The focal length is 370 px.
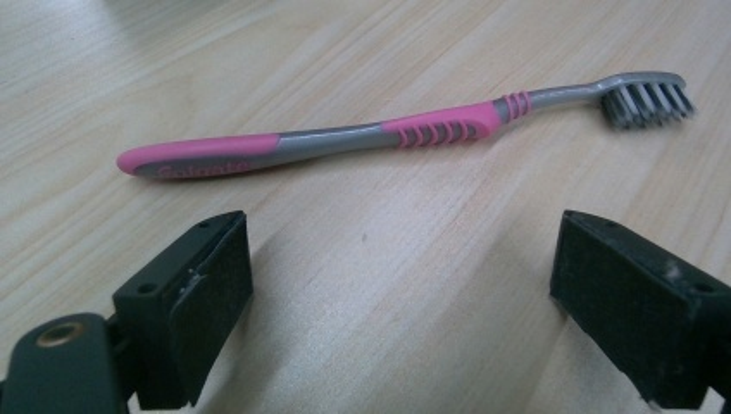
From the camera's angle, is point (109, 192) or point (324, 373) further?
point (109, 192)

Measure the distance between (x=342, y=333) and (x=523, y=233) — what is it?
2.32 inches

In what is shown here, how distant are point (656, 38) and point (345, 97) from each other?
130 mm

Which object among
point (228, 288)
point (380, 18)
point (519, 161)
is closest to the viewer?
point (228, 288)

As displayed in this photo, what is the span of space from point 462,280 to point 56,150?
0.443 ft

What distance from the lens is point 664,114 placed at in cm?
12.1

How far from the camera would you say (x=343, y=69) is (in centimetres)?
14.0

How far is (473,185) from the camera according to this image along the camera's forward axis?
11.6cm

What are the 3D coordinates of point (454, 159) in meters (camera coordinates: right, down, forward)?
(0.029, -0.015, 0.121)

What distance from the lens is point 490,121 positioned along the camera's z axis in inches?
4.64

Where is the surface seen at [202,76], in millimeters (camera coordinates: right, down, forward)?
(-60, -48, 138)

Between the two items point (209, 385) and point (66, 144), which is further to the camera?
point (66, 144)

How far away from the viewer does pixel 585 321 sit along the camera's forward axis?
7.8cm

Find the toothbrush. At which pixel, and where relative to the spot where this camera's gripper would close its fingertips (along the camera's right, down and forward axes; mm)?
[380, 135], offset (-6, -29, 3)

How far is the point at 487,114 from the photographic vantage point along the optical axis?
0.386ft

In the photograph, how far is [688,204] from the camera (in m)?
0.11

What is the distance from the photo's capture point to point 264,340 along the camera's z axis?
93 mm

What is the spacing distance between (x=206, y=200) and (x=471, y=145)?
86 mm
